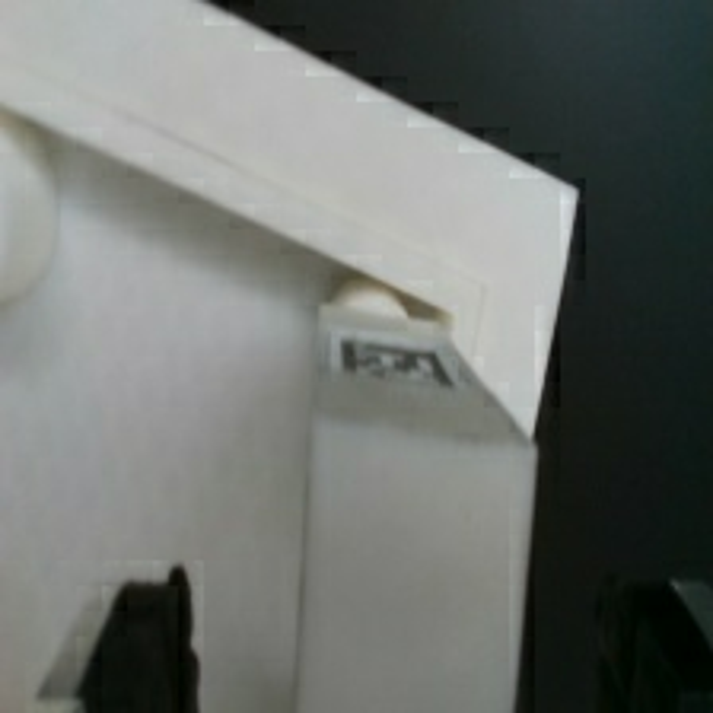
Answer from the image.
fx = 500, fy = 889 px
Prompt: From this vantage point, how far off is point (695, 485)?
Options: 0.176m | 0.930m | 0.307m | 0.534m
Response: 0.176m

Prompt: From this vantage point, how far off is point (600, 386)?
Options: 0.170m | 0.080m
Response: 0.170m

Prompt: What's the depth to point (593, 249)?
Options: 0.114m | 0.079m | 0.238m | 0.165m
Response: 0.165m

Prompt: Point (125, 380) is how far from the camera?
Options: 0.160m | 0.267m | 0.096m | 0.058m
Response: 0.160m

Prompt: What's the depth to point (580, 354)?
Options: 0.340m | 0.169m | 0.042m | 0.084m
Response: 0.169m

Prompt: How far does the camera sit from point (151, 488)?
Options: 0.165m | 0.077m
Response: 0.165m

